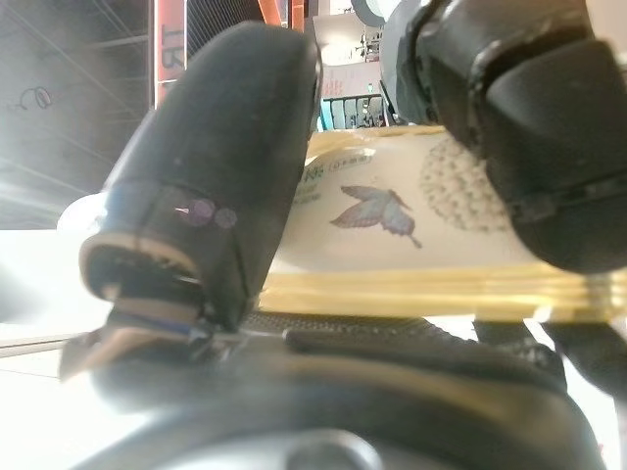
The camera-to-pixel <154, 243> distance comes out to 5.2 cm.
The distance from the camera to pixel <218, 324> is 6.1 cm.
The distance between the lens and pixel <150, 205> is 5.4 cm.
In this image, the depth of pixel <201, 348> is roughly 5.6 cm.
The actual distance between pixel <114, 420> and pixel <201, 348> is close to 1.7 cm.
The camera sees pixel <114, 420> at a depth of 4.8 cm.
